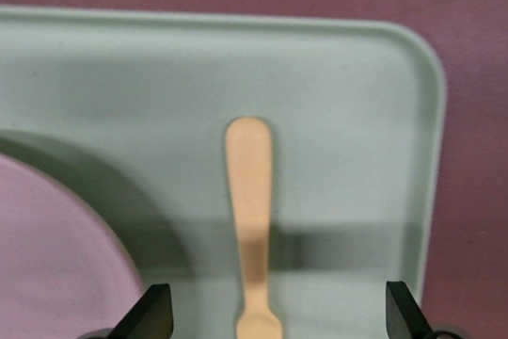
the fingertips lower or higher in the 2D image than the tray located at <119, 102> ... lower
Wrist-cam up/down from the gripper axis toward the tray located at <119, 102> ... up
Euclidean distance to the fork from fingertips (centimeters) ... 7
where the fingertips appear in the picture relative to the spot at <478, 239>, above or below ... below
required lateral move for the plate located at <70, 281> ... left
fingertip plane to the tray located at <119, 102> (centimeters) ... 2
